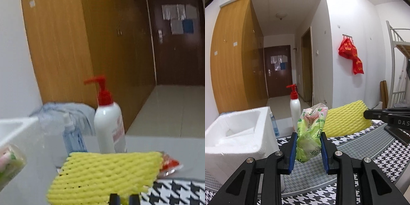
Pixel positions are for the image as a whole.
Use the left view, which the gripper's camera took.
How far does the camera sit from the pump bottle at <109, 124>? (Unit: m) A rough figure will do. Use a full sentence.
The camera is separated from the pump bottle at <109, 124> by 0.3 m.
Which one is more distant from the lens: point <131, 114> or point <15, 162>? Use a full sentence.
Between point <131, 114> and point <15, 162>, the more distant from the lens is point <131, 114>.
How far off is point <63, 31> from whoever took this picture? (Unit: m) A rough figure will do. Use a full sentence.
The photo places point <63, 31> at a depth of 1.4 m.
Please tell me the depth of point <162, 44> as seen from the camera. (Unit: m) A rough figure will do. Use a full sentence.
The distance from the camera to point <162, 44> is 3.5 m.
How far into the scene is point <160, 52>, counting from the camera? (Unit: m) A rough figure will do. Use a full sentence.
Point <160, 52> sits 3.6 m from the camera.
